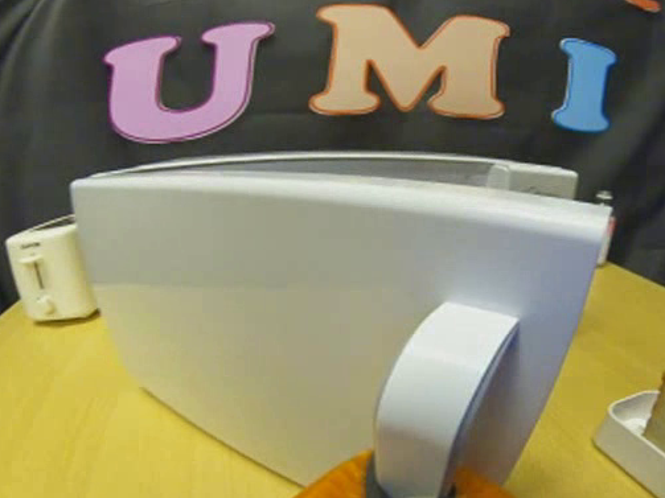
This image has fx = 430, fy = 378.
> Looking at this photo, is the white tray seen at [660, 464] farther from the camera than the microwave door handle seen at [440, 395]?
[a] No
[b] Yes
b
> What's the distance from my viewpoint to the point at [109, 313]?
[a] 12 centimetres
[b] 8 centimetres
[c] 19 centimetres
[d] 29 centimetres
d
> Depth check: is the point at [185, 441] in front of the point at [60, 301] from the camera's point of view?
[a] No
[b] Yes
b
